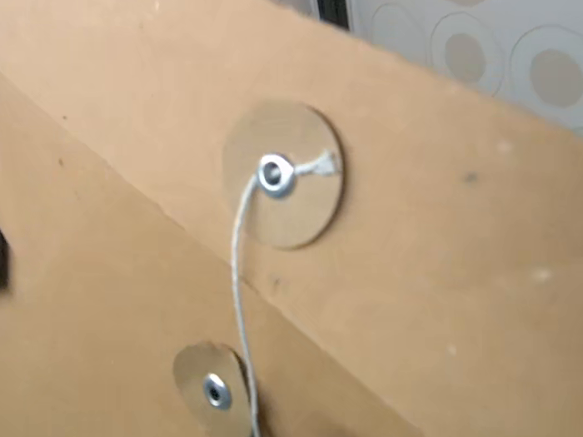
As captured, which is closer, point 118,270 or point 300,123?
point 300,123

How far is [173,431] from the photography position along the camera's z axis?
0.446ft

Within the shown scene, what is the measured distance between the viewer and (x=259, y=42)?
0.311ft

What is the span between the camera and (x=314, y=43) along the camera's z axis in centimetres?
8.9

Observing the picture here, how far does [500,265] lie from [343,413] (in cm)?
3.9

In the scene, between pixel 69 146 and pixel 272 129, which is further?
pixel 69 146

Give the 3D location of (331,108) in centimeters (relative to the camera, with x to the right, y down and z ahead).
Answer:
(0.6, -1.6, 9.0)

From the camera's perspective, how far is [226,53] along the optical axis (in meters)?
0.099

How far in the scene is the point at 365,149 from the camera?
0.088 meters

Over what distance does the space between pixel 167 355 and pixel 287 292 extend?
0.042 m

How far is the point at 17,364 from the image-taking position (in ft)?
0.582

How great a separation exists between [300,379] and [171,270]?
0.035 m

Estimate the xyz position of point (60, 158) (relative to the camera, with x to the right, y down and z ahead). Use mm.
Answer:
(-61, -15, 138)

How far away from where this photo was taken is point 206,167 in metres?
0.107

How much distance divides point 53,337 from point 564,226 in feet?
0.455

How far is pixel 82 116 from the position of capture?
0.420 ft

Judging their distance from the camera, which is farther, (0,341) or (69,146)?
(0,341)

